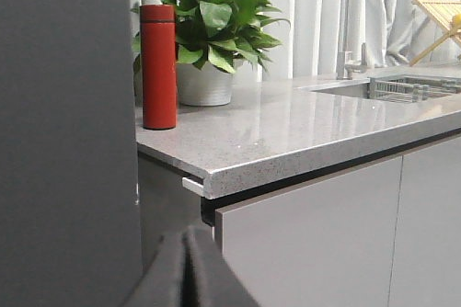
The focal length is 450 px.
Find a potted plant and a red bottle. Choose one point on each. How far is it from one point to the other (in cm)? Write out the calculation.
Potted plant: at (223, 17), depth: about 103.4 cm
Red bottle: at (157, 17), depth: about 87.6 cm
Offset in the image plane: about 14.7 cm
Depth offset = 103.4 - 87.6 = 15.8 cm
Total distance = sqrt(offset in the image plane^2 + depth offset^2) = sqrt(14.7^2 + 15.8^2) = 21.6 cm
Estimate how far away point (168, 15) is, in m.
0.885
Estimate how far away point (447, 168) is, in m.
1.094
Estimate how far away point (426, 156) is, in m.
1.023
